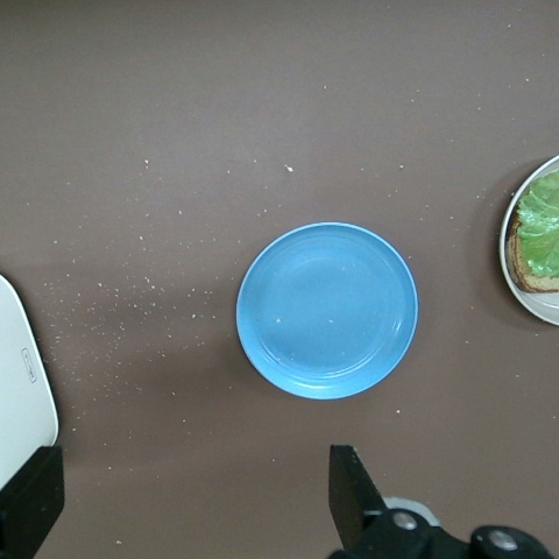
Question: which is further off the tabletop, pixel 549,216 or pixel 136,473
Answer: Pixel 549,216

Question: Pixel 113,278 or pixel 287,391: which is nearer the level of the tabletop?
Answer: Pixel 113,278

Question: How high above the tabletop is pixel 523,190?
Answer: Around 0.8 inches

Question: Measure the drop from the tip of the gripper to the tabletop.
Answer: Around 13.8 inches

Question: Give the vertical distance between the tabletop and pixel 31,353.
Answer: Around 1.2 inches

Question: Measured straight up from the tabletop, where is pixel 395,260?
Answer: Around 0.9 inches

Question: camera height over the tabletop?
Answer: Around 19.8 inches

